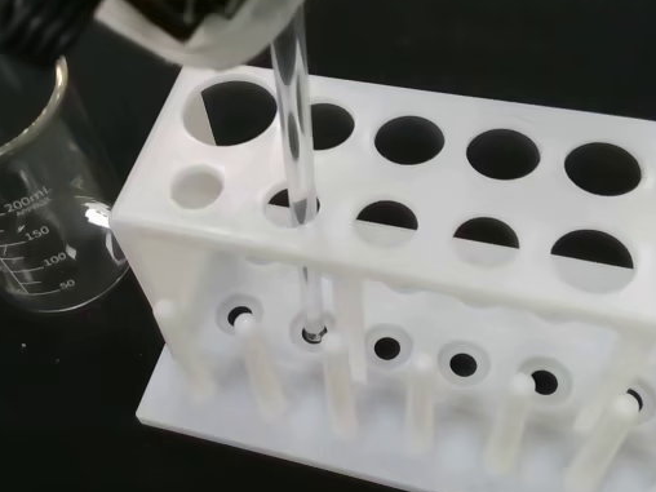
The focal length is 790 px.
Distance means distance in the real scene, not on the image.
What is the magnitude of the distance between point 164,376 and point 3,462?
2.54 inches

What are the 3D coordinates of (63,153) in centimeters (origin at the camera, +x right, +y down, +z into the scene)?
(-8.8, -3.1, 26.3)

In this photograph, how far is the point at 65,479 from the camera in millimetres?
281

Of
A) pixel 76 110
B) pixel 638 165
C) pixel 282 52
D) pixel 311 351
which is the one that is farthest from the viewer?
pixel 311 351

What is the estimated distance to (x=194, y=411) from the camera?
0.286 m

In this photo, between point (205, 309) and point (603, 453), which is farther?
point (205, 309)

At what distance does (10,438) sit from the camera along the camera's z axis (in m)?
0.291

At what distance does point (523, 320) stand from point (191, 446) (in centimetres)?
13.1

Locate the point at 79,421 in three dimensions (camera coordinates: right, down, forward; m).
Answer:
(-0.092, 0.065, 0.292)

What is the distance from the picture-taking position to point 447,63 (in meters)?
0.380

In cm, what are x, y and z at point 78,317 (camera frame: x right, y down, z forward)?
(-10.1, 2.9, 31.7)

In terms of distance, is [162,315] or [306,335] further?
[306,335]

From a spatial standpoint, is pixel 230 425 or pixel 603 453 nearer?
pixel 603 453

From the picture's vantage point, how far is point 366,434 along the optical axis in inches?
10.90

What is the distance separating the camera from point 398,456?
0.272 m

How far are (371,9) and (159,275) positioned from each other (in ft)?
0.695

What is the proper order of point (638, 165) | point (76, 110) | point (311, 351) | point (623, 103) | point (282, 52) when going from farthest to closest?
1. point (623, 103)
2. point (311, 351)
3. point (76, 110)
4. point (638, 165)
5. point (282, 52)

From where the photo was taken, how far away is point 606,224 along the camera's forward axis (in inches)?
8.71

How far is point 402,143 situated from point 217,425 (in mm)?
149

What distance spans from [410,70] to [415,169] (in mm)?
157

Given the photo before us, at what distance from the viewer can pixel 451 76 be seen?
1.229 ft

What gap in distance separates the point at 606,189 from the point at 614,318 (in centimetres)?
14.5

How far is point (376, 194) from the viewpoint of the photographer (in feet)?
0.756
